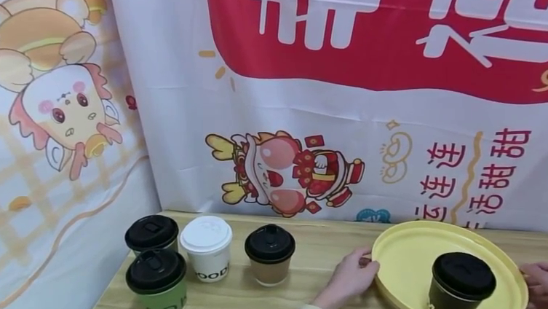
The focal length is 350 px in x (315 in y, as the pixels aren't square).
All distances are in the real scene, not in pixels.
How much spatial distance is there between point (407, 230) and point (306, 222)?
0.751 feet

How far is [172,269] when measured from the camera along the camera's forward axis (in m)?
0.553

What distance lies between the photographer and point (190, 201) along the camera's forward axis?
842 millimetres

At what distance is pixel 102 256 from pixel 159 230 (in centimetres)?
15.8

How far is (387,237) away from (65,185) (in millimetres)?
577

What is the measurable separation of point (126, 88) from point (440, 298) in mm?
721

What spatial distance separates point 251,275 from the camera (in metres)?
0.675

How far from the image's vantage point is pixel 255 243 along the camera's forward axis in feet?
1.999

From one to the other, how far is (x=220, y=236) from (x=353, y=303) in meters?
0.271

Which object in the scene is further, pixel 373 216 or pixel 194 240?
pixel 373 216

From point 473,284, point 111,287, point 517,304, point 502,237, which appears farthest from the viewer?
point 502,237

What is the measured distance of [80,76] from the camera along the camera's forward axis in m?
0.619

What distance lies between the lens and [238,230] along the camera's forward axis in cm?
80.0

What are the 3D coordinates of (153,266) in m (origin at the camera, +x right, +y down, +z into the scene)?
(-0.189, 0.194, 0.555)

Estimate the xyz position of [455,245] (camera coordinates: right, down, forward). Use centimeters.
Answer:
(35.6, 19.8, 66.4)

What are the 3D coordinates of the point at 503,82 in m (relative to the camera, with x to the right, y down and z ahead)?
(0.398, -0.139, 0.590)

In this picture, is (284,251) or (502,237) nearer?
(284,251)

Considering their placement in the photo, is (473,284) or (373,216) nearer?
(473,284)

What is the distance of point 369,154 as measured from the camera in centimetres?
71.9

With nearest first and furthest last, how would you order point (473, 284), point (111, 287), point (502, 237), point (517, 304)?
point (473, 284) < point (517, 304) < point (111, 287) < point (502, 237)

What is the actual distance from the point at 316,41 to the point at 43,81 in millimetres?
430

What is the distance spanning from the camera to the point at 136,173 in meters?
0.789

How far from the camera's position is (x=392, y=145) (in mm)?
706
